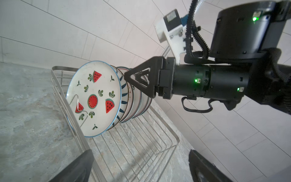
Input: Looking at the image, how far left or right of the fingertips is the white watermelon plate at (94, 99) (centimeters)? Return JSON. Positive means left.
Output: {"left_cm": 13.3}
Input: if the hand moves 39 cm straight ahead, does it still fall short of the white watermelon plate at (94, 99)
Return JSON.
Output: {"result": false}
